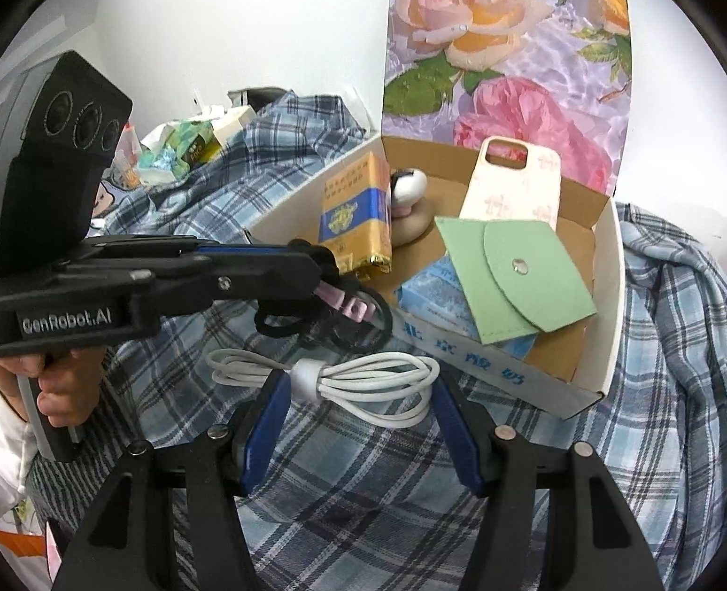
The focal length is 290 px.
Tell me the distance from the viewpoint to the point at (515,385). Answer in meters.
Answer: 0.121
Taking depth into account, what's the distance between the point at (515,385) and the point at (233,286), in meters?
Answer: 0.132
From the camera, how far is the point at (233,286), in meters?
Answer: 0.097
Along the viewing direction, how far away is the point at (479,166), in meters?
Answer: 0.204
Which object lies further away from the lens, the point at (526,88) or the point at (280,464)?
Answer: point at (526,88)
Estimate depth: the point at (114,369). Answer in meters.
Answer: 0.165
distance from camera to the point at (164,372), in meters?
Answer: 0.168
